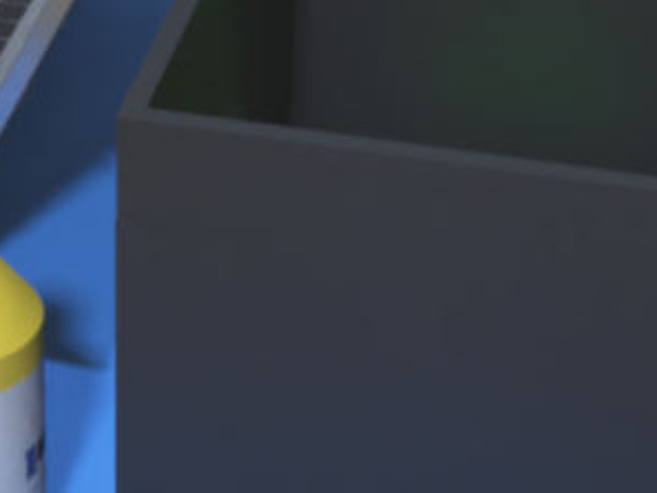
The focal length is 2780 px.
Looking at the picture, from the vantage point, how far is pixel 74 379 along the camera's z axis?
1179 millimetres

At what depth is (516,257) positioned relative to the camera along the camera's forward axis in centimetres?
93.3

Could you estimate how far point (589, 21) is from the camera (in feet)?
3.968

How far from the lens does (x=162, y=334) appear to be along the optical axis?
0.978 meters

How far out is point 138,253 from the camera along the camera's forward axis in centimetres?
96.1

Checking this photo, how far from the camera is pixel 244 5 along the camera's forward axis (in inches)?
43.37

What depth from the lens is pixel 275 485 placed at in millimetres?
1005

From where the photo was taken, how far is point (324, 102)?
125.7 cm
